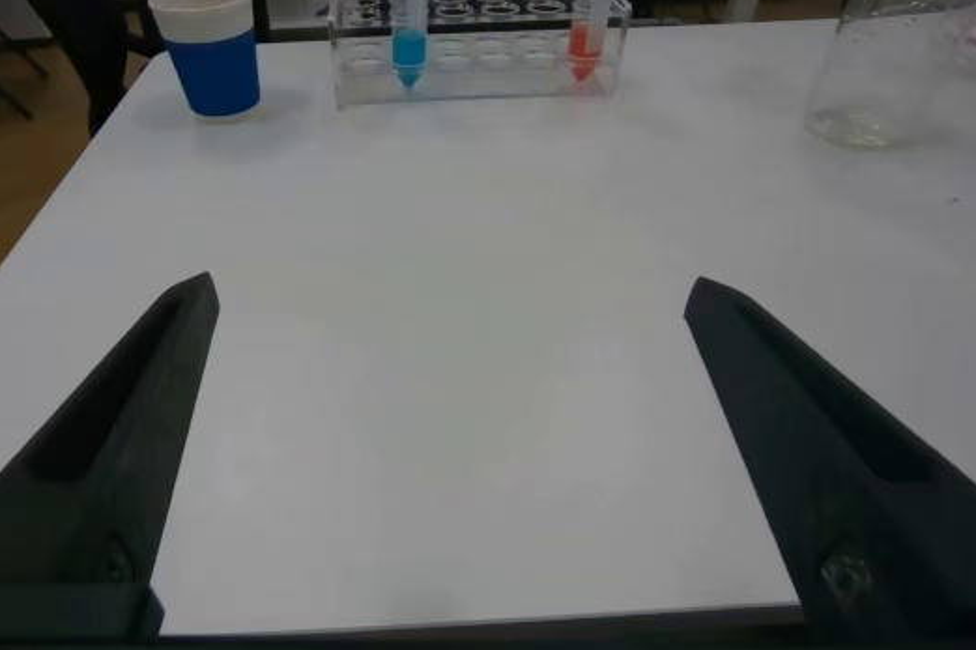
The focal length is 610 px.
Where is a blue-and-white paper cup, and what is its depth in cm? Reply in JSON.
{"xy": [225, 53], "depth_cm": 45.9}
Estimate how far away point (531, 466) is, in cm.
25.7
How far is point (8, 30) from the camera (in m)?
2.668
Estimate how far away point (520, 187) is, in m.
0.416
